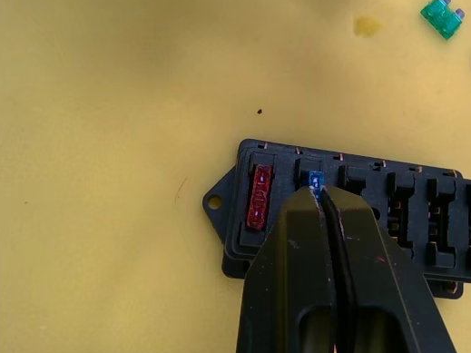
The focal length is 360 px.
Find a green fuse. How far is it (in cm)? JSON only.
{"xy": [445, 19], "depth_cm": 16.2}
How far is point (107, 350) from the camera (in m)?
0.119
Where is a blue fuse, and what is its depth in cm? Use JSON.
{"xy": [316, 177], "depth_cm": 11.8}
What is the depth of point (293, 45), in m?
0.149
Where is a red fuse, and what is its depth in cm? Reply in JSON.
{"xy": [263, 172], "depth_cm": 11.6}
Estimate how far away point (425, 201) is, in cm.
12.3
